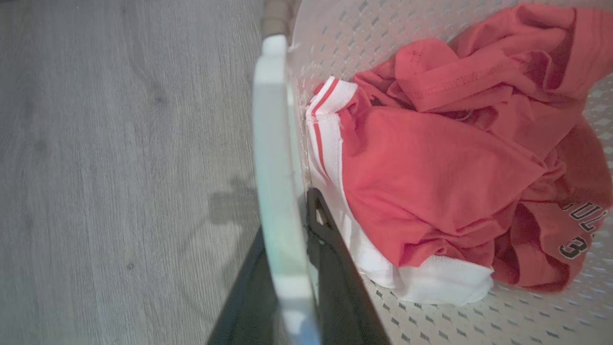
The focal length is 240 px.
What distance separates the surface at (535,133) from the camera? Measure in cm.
16.1
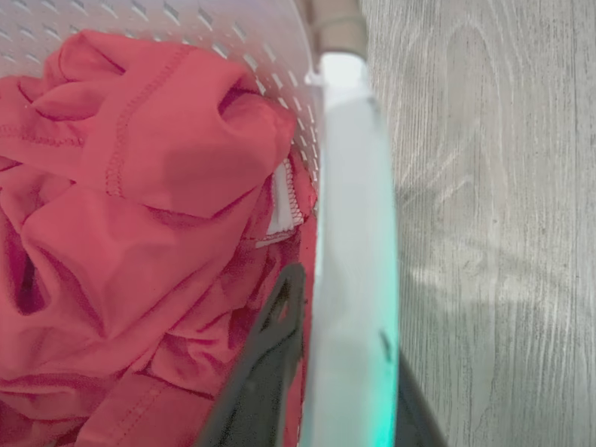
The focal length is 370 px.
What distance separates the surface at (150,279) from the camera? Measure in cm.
14.8
